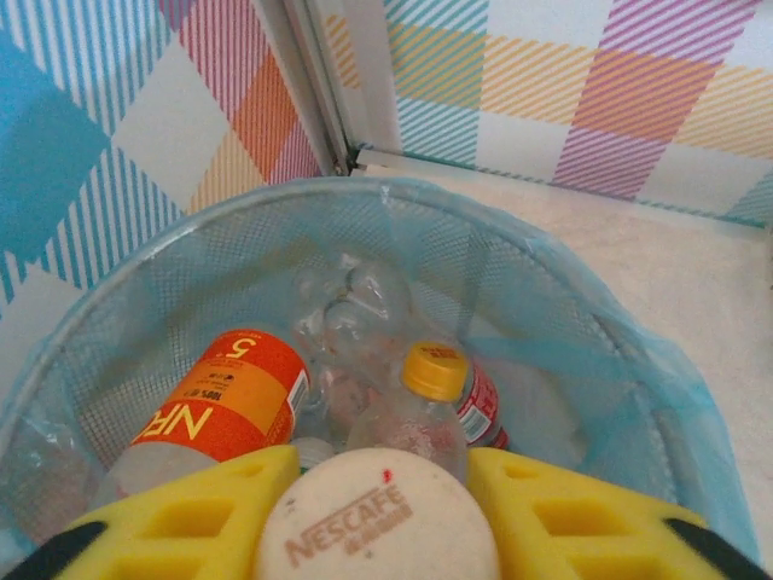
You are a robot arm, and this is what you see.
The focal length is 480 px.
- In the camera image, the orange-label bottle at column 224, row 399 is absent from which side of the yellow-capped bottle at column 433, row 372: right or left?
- right
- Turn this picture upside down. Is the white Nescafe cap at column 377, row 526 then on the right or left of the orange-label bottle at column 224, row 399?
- left
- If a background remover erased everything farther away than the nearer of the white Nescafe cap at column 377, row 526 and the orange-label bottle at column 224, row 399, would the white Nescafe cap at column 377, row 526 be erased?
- no
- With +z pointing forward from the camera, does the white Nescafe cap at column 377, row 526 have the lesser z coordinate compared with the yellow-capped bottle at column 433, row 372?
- yes
